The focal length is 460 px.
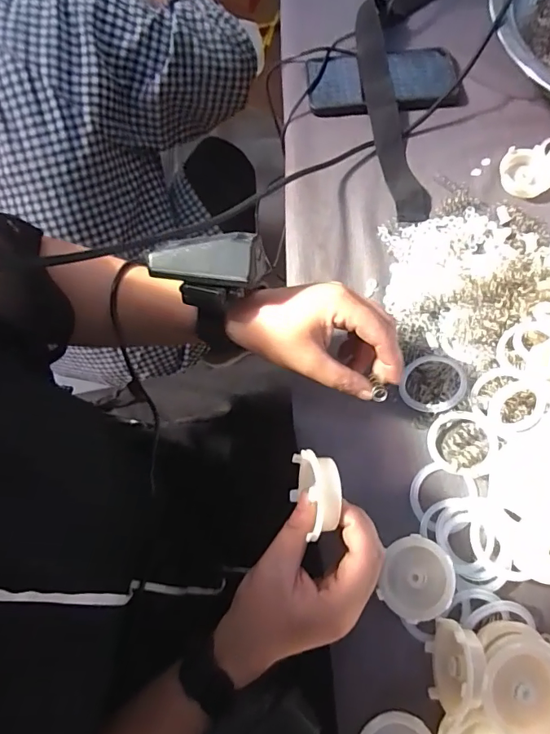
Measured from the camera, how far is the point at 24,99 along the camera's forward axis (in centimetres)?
69.1

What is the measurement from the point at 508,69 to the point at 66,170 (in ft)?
1.921

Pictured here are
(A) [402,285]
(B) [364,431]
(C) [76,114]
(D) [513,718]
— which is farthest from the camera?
(C) [76,114]

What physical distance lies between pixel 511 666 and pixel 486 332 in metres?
0.252

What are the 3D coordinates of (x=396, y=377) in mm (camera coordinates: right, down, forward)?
(88, 8, 319)

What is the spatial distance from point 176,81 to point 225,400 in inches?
20.74

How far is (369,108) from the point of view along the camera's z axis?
50.2 centimetres

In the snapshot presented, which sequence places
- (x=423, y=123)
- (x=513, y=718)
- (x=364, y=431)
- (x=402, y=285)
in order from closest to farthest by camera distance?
(x=513, y=718) → (x=364, y=431) → (x=402, y=285) → (x=423, y=123)

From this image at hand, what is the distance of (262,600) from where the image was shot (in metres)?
0.259

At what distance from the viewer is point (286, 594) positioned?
0.257 meters

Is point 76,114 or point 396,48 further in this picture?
point 76,114

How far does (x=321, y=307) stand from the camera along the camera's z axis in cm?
30.1

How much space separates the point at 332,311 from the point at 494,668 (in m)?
0.244

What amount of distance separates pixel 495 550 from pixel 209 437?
1.042 ft

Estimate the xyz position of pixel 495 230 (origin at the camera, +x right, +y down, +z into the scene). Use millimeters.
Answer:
(219, -134, 436)

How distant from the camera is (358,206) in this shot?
18.35 inches

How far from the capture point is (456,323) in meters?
0.394

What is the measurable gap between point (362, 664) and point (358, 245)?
359mm

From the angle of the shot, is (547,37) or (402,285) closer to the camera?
(402,285)

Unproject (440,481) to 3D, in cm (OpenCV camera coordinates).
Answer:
(13.2, 9.2, 34.5)

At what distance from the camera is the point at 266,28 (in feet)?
3.852

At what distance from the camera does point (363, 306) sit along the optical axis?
0.994 ft

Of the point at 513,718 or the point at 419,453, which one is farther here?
the point at 419,453
